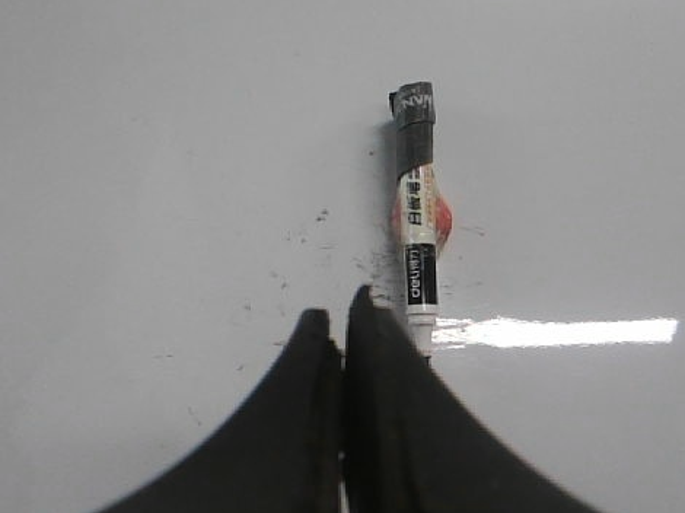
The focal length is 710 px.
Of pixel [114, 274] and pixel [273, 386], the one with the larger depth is pixel [114, 274].
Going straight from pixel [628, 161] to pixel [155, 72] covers 25.0 centimetres.
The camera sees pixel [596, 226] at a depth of 35.1 centimetres.
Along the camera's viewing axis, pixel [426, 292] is 32.5 centimetres out.
